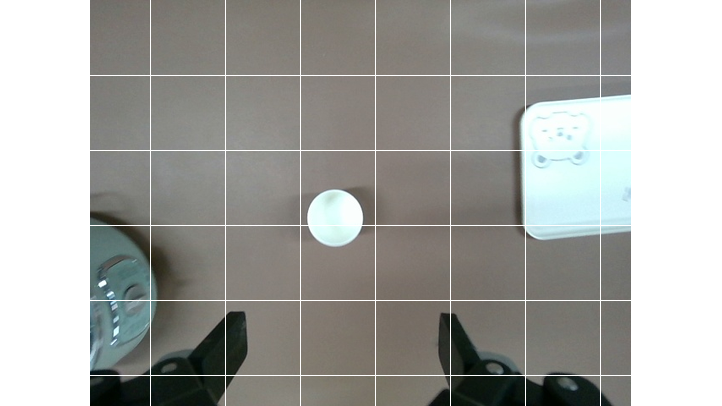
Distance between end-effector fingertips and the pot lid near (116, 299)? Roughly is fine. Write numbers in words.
Forty-one centimetres.

